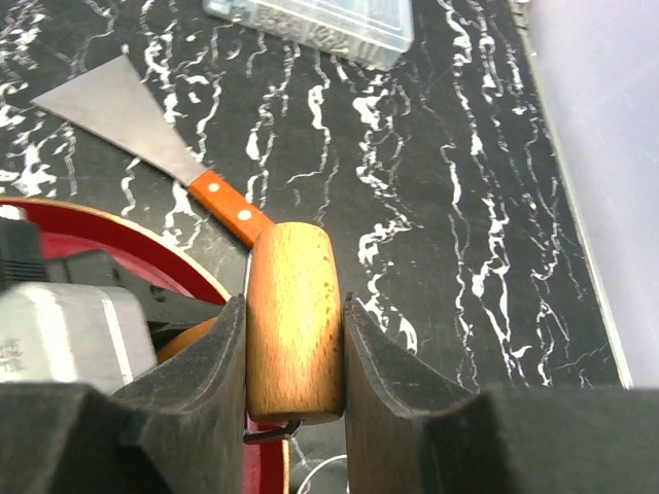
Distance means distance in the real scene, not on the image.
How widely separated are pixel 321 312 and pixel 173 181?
0.783ft

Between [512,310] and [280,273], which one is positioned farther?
[512,310]

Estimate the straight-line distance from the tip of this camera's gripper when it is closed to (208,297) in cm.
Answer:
13.4

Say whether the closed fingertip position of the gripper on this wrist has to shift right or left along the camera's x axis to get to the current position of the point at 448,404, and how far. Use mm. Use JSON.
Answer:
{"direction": "right", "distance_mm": 35}

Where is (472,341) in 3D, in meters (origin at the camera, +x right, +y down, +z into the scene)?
(0.115, 0.077, 0.369)

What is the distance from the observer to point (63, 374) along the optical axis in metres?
0.071

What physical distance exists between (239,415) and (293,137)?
0.321m

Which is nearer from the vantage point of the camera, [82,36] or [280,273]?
[280,273]

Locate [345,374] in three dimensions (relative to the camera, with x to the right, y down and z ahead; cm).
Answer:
(0.4, 3.5, 12.3)

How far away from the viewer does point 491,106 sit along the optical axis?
515 millimetres

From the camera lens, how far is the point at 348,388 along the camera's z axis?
0.112 m

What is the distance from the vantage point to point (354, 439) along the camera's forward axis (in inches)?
3.87

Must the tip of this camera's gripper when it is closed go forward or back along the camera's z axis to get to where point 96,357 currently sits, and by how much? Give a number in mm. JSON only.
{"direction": "back", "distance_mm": 70}

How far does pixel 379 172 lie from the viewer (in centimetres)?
40.9

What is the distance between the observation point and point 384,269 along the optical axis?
36.6cm

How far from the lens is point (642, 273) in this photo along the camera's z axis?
0.462 meters

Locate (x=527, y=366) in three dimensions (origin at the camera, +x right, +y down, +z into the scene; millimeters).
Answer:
(165, 100, 380)

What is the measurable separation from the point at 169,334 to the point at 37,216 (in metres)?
0.144

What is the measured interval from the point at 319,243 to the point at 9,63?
321mm

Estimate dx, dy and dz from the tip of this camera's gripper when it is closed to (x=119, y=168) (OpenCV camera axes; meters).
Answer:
(-0.135, -0.076, 0.166)

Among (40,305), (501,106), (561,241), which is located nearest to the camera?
(40,305)

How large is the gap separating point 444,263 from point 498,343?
0.259ft

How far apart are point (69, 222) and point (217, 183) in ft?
0.339

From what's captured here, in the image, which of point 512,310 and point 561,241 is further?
point 561,241

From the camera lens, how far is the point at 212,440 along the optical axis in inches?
2.69

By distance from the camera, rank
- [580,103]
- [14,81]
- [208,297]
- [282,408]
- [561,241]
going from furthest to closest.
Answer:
[580,103]
[561,241]
[14,81]
[208,297]
[282,408]

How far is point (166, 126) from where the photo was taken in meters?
0.340
